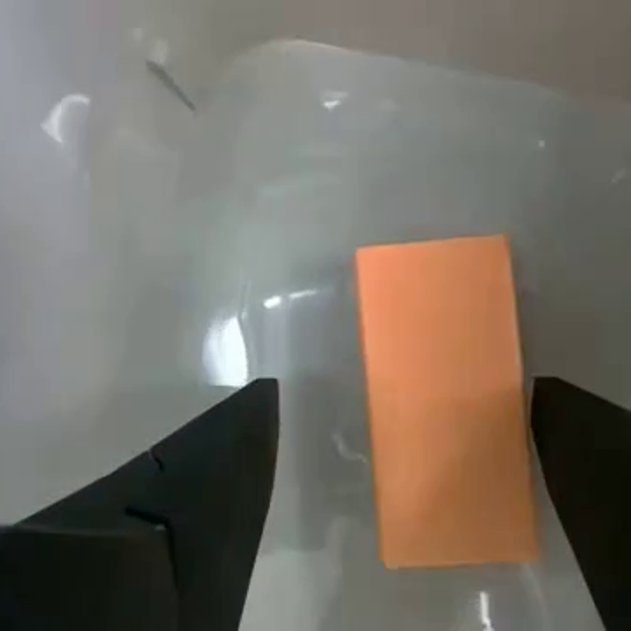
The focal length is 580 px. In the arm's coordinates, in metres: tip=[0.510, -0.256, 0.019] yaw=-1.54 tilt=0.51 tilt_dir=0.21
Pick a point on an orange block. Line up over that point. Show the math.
Orange block: pixel (442, 300)
Going straight down, the gripper lands at: (422, 411)
Offset right in the image ≈ 0.005 m
Offset up in the image ≈ 0.019 m
Image right, in the arm's axes = (cos(yaw), sin(yaw)) = (cos(-1.54), sin(-1.54)) = (0.031, -1.000)
Image up, in the arm's axes = (-sin(yaw), cos(yaw)) = (1.000, 0.031)
Move = offset right × image right + offset up × image up = 0.005 × (0.031, -1.000) + 0.019 × (1.000, 0.031) = (0.019, -0.004) m
Goal = tip + move = (0.510, -0.256) + (0.019, -0.004) = (0.529, -0.260) m
Length of the move = √(0.019² + (-0.004)²) = 0.019 m
Lined up already (within 0.02 m)? 0.019 < 0.02, so yes
